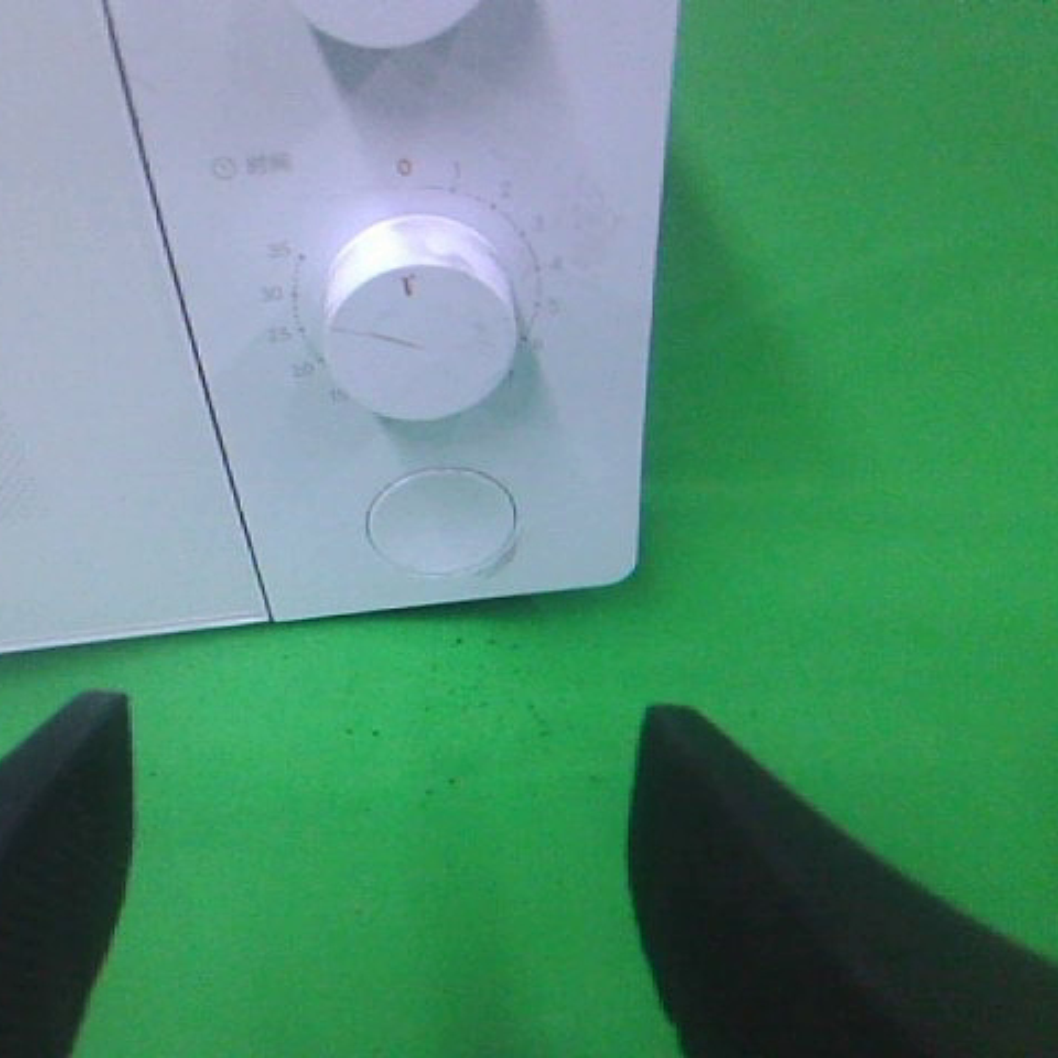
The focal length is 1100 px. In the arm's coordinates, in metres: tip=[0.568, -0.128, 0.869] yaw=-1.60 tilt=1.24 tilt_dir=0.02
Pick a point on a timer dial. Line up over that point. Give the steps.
Timer dial: pixel (424, 316)
Going straight down, the gripper lands: below the image
Gap right in the image ~ 0.007 m
Gap up in the image ~ 0.100 m
Image right, in the arm's axes = (cos(yaw), sin(yaw)) = (cos(-1.60), sin(-1.60)) = (-0.029, -1.000)
Image up, in the arm's axes = (-sin(yaw), cos(yaw)) = (1.000, -0.029)
Move = gap right * image right + gap up * image up = 0.007 * (-0.029, -1.000) + 0.100 * (1.000, -0.029) = (0.100, -0.010) m
New position = tip + move = (0.568, -0.128) + (0.100, -0.010) = (0.668, -0.138) m
Length of the move = sqrt(0.100**2 + (-0.010)**2) = 0.100 m
Lined up already (within 0.02 m)? 0.100 >= 0.02, so no
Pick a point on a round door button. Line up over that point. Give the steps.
Round door button: pixel (446, 527)
Going straight down, the gripper lands: below the image
Gap right in the image ~ 0.008 m
Gap up in the image ~ 0.117 m
Image right, in the arm's axes = (cos(yaw), sin(yaw)) = (cos(-1.60), sin(-1.60)) = (-0.029, -1.000)
Image up, in the arm's axes = (-sin(yaw), cos(yaw)) = (1.000, -0.029)
Move = gap right * image right + gap up * image up = 0.008 * (-0.029, -1.000) + 0.117 * (1.000, -0.029) = (0.117, -0.011) m
New position = tip + move = (0.568, -0.128) + (0.117, -0.011) = (0.685, -0.139) m
Length of the move = sqrt(0.117**2 + (-0.011)**2) = 0.118 m
Lined up already (within 0.02 m)? 0.118 >= 0.02, so no
